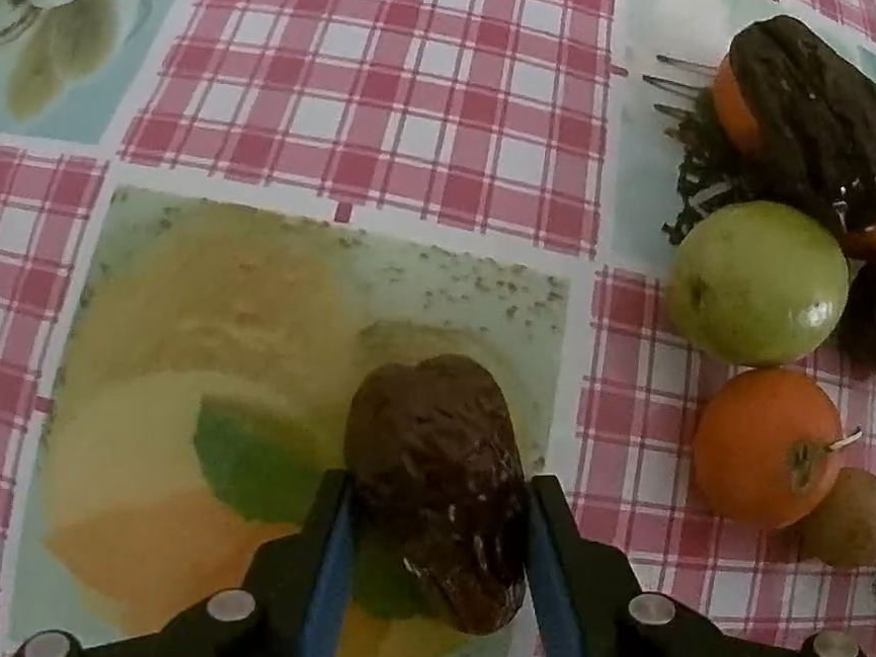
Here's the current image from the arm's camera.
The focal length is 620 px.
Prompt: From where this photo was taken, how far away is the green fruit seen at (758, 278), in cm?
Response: ~11.6 centimetres.

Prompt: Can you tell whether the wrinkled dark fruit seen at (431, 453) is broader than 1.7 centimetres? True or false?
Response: True.

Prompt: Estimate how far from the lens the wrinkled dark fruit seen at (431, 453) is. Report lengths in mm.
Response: ~100 millimetres.

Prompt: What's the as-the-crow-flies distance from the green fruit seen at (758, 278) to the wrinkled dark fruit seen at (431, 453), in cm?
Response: ~7.6 centimetres.

